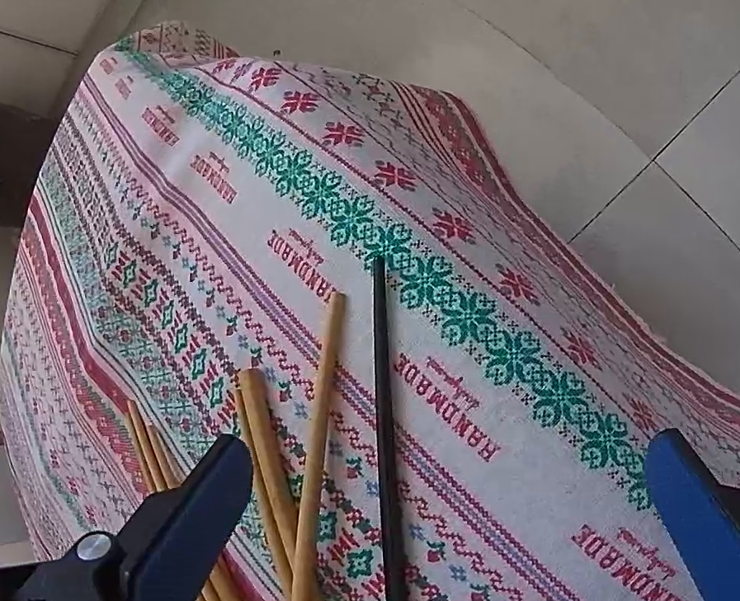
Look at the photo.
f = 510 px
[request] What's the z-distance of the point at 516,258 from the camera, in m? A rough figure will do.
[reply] About 0.17 m.
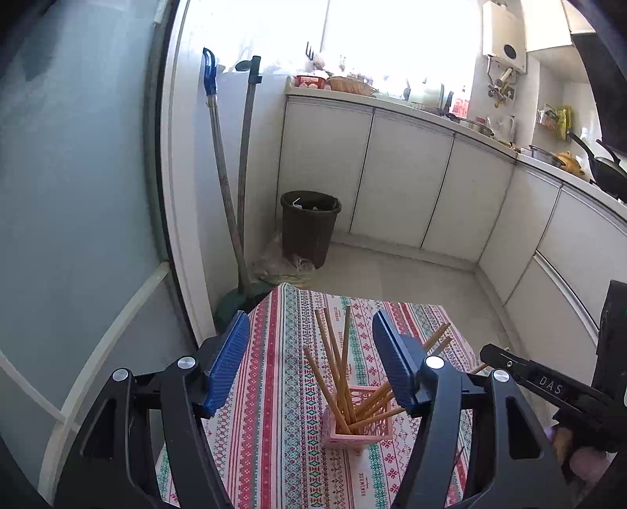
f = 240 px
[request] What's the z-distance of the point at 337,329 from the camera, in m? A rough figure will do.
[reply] About 0.48 m.
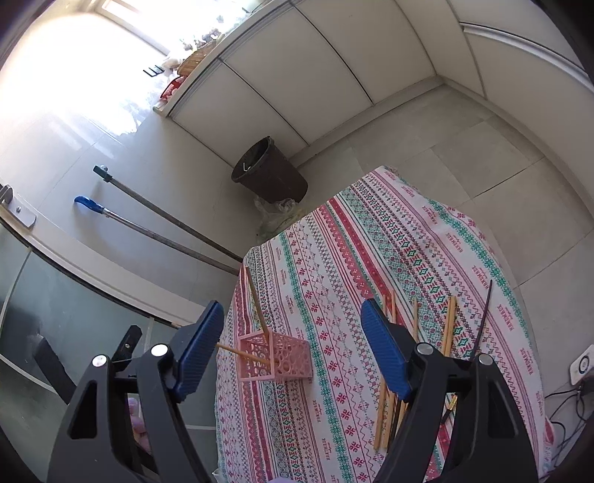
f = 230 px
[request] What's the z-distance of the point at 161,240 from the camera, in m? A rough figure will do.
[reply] About 0.60 m.
